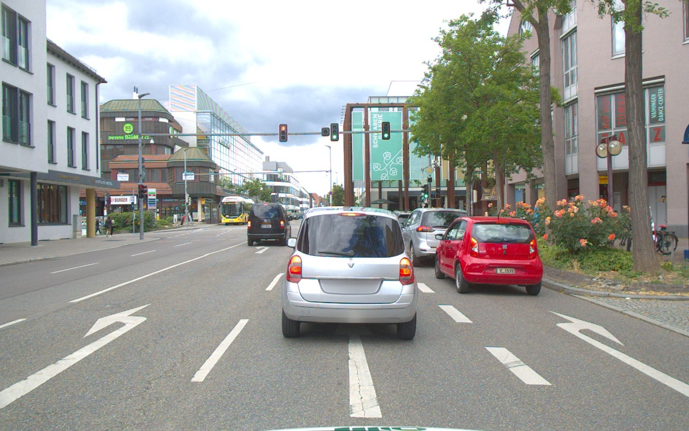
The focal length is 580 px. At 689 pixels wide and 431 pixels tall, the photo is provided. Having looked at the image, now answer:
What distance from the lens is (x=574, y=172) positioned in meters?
31.7

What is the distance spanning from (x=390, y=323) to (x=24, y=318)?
5.21m

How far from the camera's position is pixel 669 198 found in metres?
26.9

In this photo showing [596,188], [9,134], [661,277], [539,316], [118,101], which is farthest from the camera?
[118,101]

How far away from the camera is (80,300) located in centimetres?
976

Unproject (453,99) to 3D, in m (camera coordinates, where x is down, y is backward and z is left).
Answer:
(-4.29, -23.22, -4.16)

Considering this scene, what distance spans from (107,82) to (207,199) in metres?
35.9

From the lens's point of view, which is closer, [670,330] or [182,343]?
[182,343]

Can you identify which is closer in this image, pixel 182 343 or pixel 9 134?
pixel 182 343

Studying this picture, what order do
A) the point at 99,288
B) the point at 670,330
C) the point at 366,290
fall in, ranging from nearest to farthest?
1. the point at 366,290
2. the point at 670,330
3. the point at 99,288

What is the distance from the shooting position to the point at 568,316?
351 inches

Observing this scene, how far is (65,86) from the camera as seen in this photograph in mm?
35408

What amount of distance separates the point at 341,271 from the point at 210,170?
6895cm

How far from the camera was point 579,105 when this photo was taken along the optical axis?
30.1m

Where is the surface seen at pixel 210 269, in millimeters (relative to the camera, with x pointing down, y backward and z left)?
(1408, -14769, 3555)

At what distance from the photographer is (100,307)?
357 inches

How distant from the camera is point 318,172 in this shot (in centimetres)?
6518

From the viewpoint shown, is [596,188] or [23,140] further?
[596,188]

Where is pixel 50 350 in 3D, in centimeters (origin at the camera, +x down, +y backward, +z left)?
(142, -628, 324)

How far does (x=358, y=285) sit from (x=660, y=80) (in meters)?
25.8

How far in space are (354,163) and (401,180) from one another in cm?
862

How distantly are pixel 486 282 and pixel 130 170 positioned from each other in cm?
6892

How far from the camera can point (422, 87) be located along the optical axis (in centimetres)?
3138
